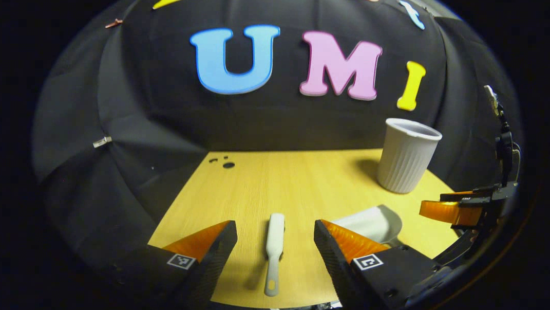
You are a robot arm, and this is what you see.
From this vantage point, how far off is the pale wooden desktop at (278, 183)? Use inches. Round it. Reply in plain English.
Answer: The pale wooden desktop at (278, 183) is at a depth of 17 inches.
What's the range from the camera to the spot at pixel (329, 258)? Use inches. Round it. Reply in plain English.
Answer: The distance from the camera to the spot at pixel (329, 258) is 3 inches.
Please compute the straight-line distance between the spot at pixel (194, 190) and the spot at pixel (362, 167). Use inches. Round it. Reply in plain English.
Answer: A straight line from the spot at pixel (194, 190) to the spot at pixel (362, 167) would be 20 inches long.
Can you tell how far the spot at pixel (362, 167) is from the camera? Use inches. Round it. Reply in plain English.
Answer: The distance between the lens and the spot at pixel (362, 167) is 19 inches.
